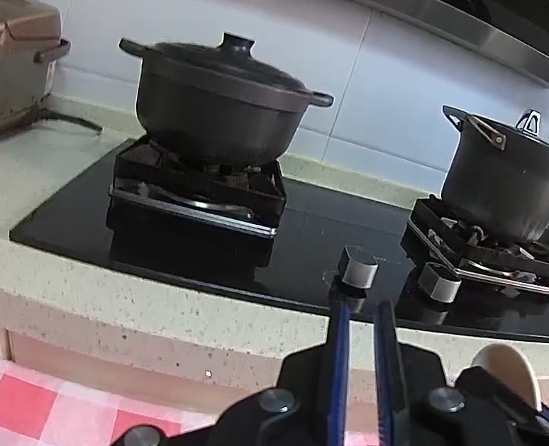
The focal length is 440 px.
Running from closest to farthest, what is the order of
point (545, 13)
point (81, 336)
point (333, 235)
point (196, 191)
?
point (81, 336) → point (196, 191) → point (333, 235) → point (545, 13)

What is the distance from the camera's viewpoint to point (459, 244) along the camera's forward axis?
569 millimetres

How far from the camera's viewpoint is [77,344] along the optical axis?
30.9 centimetres

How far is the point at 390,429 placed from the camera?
7.4 cm

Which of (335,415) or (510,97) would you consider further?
(510,97)

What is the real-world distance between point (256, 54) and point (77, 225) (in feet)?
1.76

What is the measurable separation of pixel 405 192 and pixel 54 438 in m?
0.80

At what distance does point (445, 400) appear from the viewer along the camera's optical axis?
7.5 centimetres

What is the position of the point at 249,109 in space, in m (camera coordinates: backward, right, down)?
(-0.487, -0.031, -0.128)

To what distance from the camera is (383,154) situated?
2.936ft

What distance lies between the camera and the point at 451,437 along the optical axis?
2.70 inches

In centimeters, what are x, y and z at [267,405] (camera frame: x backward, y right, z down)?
(-8.0, -0.3, 3.5)

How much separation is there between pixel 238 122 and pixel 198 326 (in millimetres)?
252

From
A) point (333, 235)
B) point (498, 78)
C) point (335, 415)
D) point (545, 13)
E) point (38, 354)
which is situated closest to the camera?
point (335, 415)

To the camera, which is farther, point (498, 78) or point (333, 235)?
point (498, 78)

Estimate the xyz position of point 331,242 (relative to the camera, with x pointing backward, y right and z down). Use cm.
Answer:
(-56.9, 7.4, 2.5)

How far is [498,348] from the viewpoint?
16.4 centimetres

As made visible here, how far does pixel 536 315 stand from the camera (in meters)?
0.50

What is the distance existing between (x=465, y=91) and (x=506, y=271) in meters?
0.46

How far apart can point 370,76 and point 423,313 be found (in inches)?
22.07

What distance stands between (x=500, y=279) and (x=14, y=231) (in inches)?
24.24

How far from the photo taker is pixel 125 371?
33.8cm

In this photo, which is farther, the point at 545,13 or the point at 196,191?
the point at 545,13
